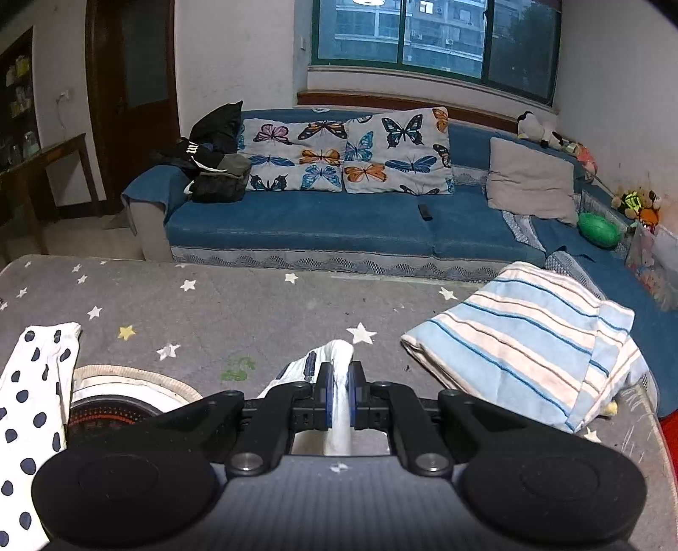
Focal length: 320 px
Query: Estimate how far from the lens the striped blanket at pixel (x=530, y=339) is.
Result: Estimated at 26.6 cm.
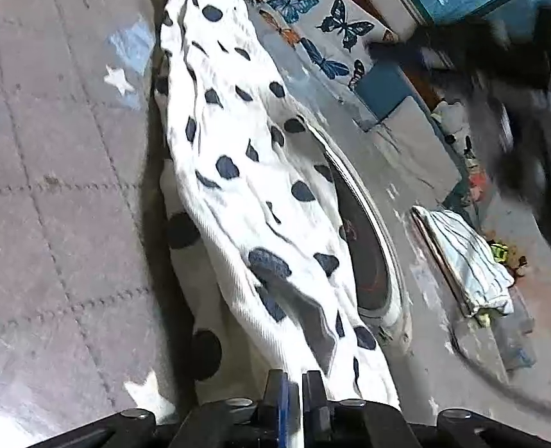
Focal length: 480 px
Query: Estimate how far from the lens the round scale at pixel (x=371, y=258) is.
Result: Estimated at 50.1 cm.
